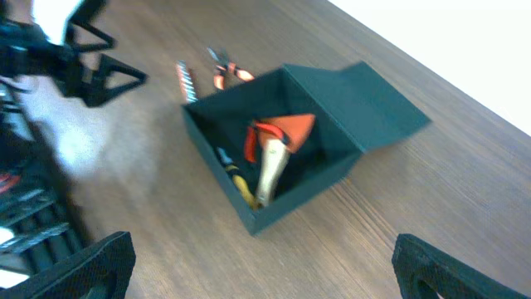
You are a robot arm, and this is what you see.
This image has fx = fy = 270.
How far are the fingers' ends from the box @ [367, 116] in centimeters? 43.2
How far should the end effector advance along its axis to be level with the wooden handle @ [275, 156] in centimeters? 30.1
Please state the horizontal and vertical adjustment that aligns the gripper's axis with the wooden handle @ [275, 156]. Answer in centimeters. 1.7 to the right and 11.2 down
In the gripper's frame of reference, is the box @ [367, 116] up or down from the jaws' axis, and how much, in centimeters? 7.5 down
